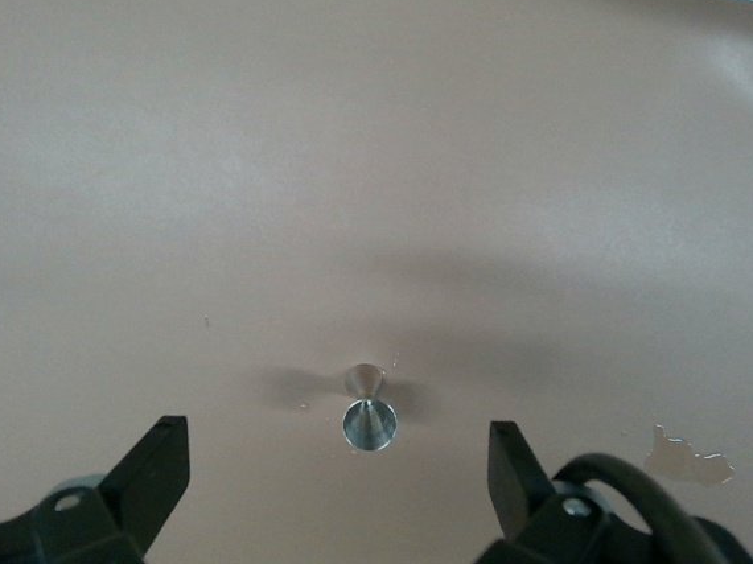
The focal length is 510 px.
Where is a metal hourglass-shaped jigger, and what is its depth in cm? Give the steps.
Pixel: (369, 419)
Endpoints: (349, 407), (391, 407)
Size in pixels = 391 − 349 = 42 px
True size ≈ 4.0 cm
Distance = focal length × true size ÷ size in pixels = 510 × 4.0 ÷ 42 = 48.6 cm
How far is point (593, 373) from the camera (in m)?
0.582
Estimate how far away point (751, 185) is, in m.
0.579
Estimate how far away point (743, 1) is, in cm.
55.9
